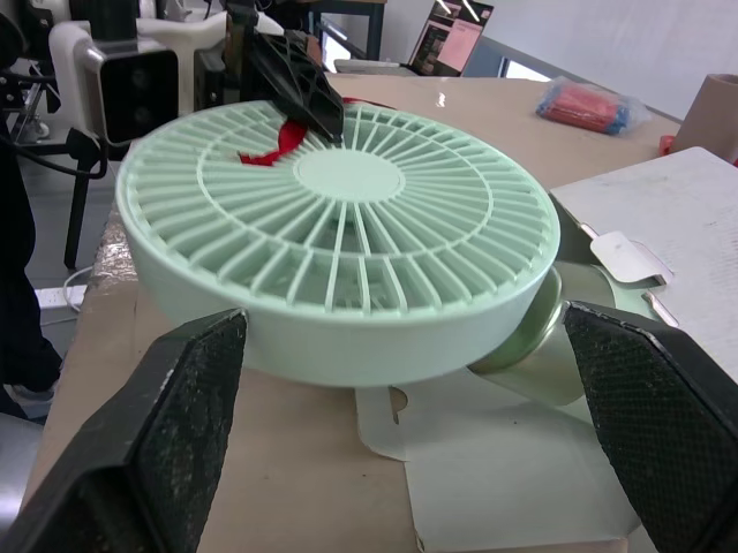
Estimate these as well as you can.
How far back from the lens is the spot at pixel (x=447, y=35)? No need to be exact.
105 centimeters

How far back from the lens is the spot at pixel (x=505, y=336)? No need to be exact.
13 centimeters

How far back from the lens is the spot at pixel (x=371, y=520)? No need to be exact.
17 centimeters

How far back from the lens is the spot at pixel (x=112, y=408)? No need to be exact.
6 centimeters

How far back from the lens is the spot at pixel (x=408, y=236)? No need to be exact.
12 centimeters

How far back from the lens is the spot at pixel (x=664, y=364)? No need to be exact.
7 centimeters

